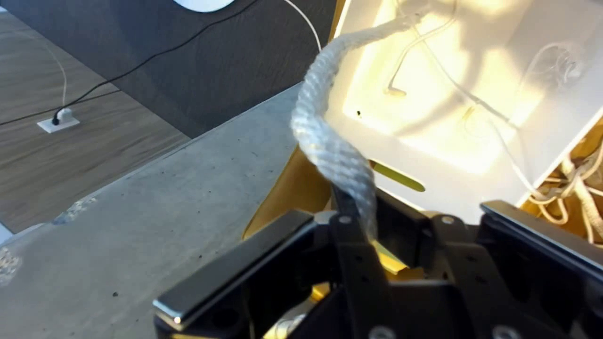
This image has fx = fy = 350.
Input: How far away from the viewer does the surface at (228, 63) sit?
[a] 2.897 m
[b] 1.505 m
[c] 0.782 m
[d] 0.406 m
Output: b
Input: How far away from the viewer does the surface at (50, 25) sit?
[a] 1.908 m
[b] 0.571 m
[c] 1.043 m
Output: a
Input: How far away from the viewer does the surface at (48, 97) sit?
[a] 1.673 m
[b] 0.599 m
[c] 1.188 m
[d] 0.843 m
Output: a
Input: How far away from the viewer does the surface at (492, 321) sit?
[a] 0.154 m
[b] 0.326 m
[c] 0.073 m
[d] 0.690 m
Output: c
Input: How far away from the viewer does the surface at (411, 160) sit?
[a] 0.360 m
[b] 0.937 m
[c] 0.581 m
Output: c
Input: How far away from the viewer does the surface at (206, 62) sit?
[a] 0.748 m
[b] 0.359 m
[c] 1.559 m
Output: c
